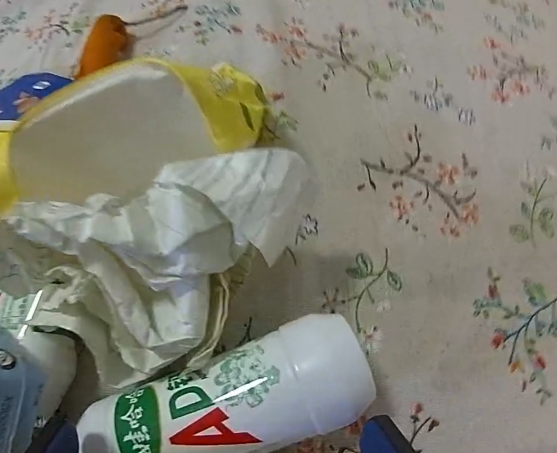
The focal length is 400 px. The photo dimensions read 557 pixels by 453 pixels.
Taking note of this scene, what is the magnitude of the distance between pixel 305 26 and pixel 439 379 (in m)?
0.19

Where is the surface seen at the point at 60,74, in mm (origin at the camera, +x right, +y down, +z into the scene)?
(-139, -111, 228)

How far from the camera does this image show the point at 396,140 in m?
0.18

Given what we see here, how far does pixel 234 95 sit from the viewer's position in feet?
0.44

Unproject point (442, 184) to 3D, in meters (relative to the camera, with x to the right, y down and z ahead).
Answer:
(0.072, -0.021, 0.165)

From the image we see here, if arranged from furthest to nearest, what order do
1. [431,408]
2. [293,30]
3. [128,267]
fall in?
[293,30], [431,408], [128,267]

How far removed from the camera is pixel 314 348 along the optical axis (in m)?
0.11

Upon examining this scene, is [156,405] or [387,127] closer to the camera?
[156,405]

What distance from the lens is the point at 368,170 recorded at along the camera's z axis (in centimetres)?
17.1

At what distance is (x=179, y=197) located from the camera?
10.3 cm

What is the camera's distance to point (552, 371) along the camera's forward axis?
128 mm

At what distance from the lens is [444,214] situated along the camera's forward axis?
159mm

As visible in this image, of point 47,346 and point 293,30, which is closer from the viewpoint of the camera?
point 47,346

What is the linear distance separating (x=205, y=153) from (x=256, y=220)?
1.51 inches

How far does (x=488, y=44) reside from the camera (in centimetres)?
19.9

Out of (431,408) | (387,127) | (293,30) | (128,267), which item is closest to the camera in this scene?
(128,267)

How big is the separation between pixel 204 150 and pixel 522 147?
0.15 m

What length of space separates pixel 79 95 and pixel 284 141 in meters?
0.09

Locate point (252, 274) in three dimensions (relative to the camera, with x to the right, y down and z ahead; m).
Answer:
(-0.010, 0.019, 0.155)

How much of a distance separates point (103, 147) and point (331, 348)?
0.09m

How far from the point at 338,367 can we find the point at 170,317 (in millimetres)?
49

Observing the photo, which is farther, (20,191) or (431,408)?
(431,408)

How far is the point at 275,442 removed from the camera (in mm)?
102
